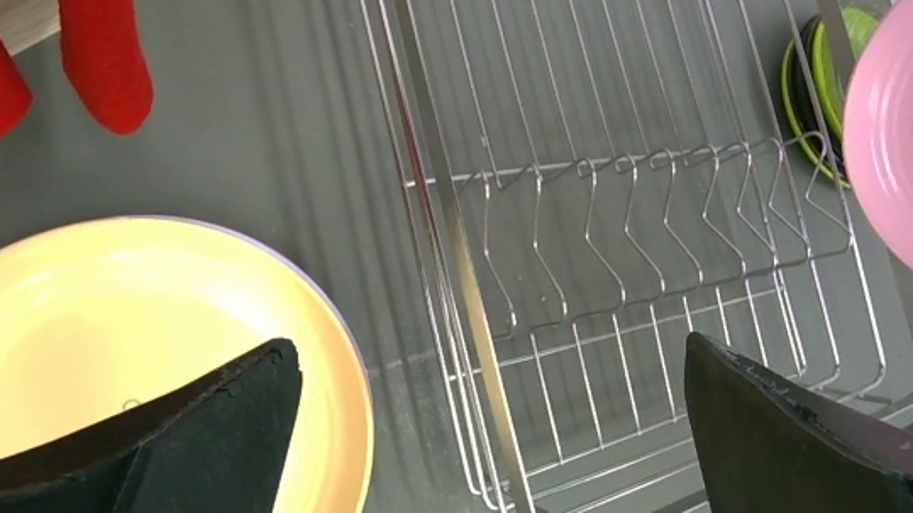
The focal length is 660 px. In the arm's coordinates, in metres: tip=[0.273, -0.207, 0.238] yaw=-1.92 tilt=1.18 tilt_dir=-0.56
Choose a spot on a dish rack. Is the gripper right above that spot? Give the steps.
Dish rack: at (580, 36)
Spot straight below the gripper: (297, 403)
Gap right in the image ≈ 0.177 m
Gap up in the image ≈ 0.261 m
Image right, in the arm's axes = (cos(yaw), sin(yaw)) = (cos(-1.92), sin(-1.92)) = (-0.342, -0.940)
Image up, in the arm's axes = (-sin(yaw), cos(yaw)) = (0.940, -0.342)
Move = gap right × image right + gap up × image up = 0.177 × (-0.342, -0.940) + 0.261 × (0.940, -0.342) = (0.185, -0.256) m
Target = tip + move = (0.273, -0.207) + (0.185, -0.256) = (0.458, -0.463) m
Distance to move = √(0.185² + (-0.256)²) = 0.316 m
Lined up (within 0.02 m)? 0.316 ≥ 0.02, so no
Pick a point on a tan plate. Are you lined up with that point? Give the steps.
Tan plate: at (94, 317)
Spot straight below the gripper: (297, 403)
Gap right in the image ≈ -0.096 m
Gap up in the image ≈ 0.034 m
Image right, in the arm's axes = (cos(yaw), sin(yaw)) = (cos(-1.92), sin(-1.92)) = (-0.342, -0.940)
Image up, in the arm's axes = (-sin(yaw), cos(yaw)) = (0.940, -0.342)
Move = gap right × image right + gap up × image up = -0.096 × (-0.342, -0.940) + 0.034 × (0.940, -0.342) = (0.065, 0.079) m
Target = tip + move = (0.273, -0.207) + (0.065, 0.079) = (0.338, -0.128) m
Distance to move = √(0.065² + 0.079²) = 0.102 m
Lined up (within 0.02 m)? 0.102 ≥ 0.02, so no
